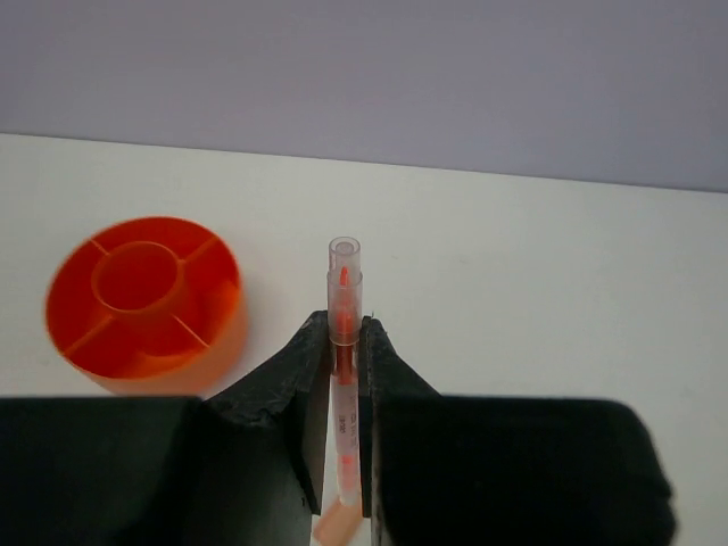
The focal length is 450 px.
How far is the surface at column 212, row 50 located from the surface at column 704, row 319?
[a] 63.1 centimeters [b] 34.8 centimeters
[a] 63.1 centimeters
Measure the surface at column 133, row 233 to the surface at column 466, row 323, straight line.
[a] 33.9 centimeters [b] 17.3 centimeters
[a] 33.9 centimeters
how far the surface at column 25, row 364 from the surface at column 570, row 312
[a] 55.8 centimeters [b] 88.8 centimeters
[a] 55.8 centimeters
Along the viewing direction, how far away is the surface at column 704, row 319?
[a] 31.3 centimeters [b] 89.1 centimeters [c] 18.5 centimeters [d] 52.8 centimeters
[d] 52.8 centimeters
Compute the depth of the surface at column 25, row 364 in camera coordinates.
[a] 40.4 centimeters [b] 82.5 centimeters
[a] 40.4 centimeters
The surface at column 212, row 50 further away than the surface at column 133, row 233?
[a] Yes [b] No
[a] Yes
